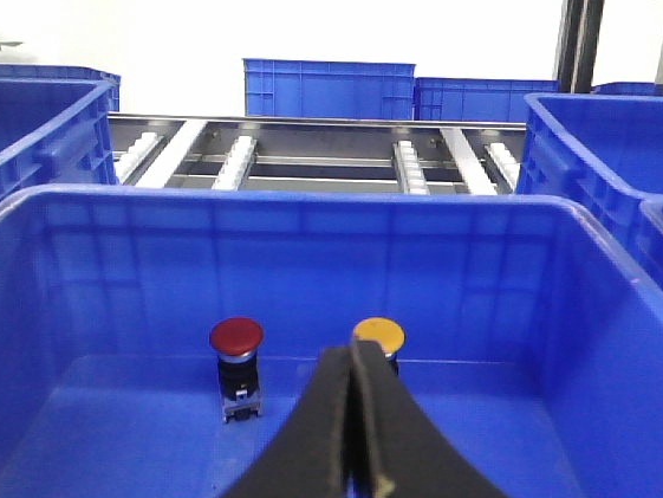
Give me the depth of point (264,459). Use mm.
77 millimeters.
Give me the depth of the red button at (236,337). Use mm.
432 millimeters.
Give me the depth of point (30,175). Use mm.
550 millimeters.
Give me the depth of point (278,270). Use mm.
475 millimeters.
